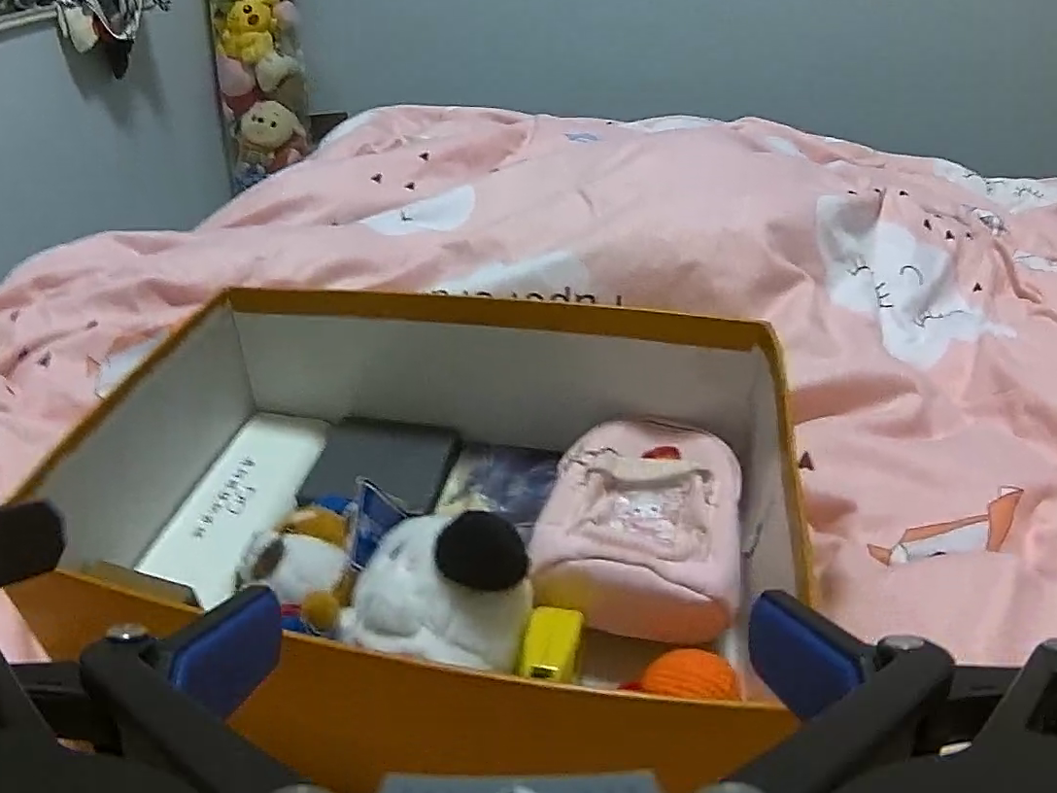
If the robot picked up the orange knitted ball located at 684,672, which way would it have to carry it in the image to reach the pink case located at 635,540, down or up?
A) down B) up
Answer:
B
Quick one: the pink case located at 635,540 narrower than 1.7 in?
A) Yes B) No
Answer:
B
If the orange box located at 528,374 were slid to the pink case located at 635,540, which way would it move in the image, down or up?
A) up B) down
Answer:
B
